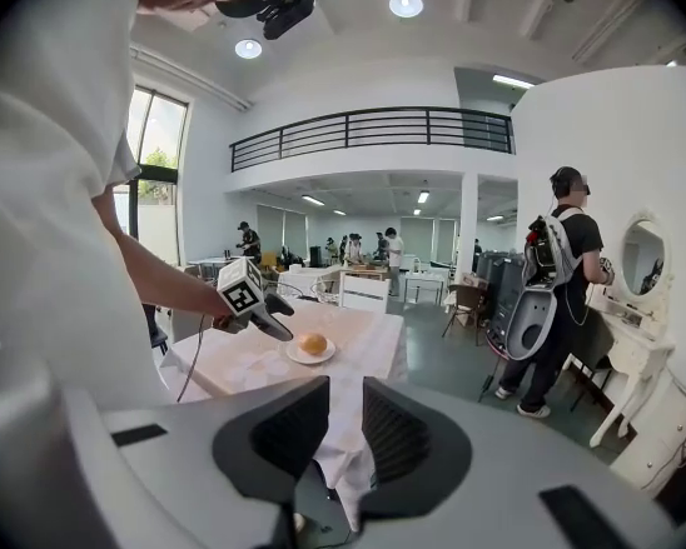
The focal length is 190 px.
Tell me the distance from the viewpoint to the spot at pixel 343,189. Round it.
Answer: approx. 4.8 metres
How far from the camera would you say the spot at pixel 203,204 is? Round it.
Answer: approx. 3.8 metres
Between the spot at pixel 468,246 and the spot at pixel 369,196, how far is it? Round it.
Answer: approx. 3.3 metres
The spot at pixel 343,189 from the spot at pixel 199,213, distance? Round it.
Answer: approx. 3.6 metres
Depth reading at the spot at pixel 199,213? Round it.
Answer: approx. 3.8 metres
